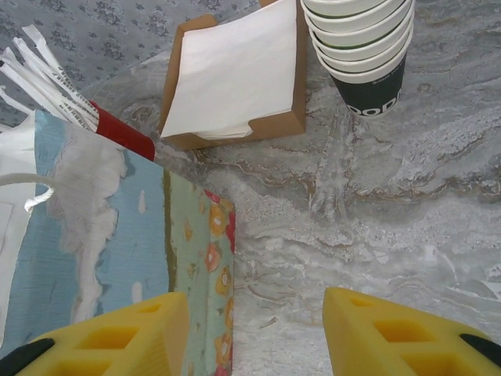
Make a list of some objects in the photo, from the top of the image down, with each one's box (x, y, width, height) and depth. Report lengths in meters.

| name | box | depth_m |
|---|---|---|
| stacked paper cup | [301, 0, 114, 118] | 0.250 |
| cardboard napkin box | [159, 0, 148, 150] | 0.387 |
| white paper napkin | [161, 0, 136, 139] | 0.440 |
| white paper-wrapped straw | [23, 24, 51, 63] | 0.389 |
| white paper-wrapped straw | [13, 38, 86, 86] | 0.414 |
| white paper-wrapped straw | [13, 38, 41, 48] | 0.405 |
| white paper-wrapped straw | [4, 49, 92, 81] | 0.452 |
| white paper-wrapped straw | [0, 61, 66, 57] | 0.437 |
| white paper-wrapped straw | [0, 86, 33, 29] | 0.431 |
| red cup | [91, 101, 64, 60] | 0.443 |

